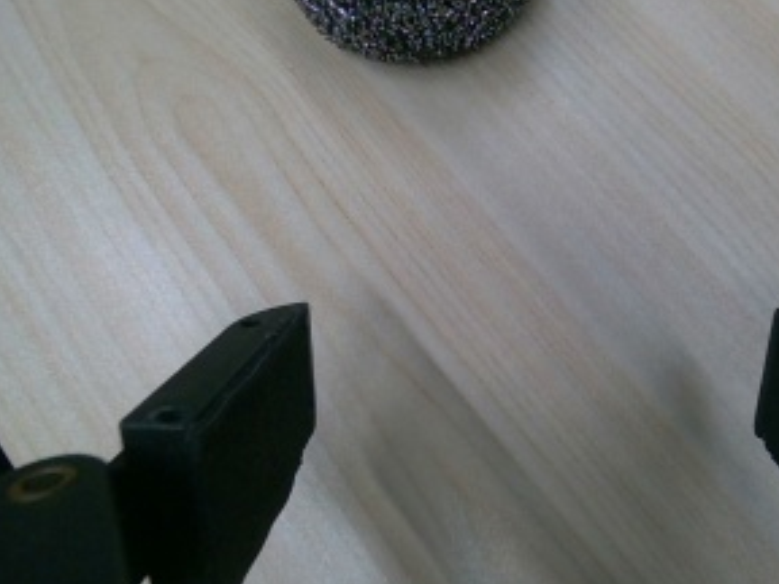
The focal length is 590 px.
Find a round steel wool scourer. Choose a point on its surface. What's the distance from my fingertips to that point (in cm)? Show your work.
Where the fingertips would meet: pixel (524, 325), depth ≈ 11.2 cm
Round steel wool scourer: pixel (396, 14), depth ≈ 11.2 cm
Forward = object depth - fingertip depth = 11.2 - 11.2 = 0.0 cm
Right of the fingertips ≈ -2.4 cm
Down from the fingertips ≈ -6.0 cm
Total distance = √(forward² + right² + down²) = √(0.0² + (-2.4)² + (-6.0)²) = 6.5 cm
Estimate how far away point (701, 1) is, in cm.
13.1
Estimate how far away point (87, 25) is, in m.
0.136
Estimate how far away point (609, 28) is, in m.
0.131
